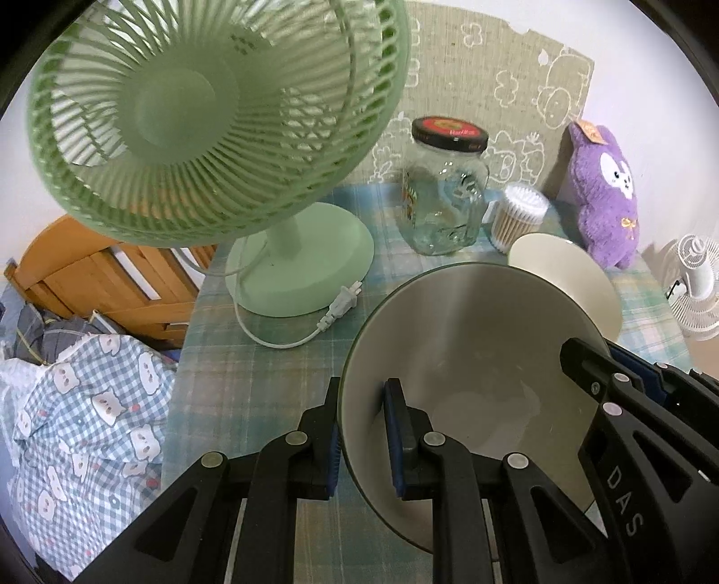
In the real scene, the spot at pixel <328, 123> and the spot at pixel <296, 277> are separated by 174 mm, point to point.
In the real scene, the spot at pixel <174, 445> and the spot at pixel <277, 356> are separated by 134 mm, point to point.
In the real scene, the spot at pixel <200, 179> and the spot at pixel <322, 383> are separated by 175 mm, point to point.
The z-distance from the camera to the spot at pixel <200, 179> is 99 mm.
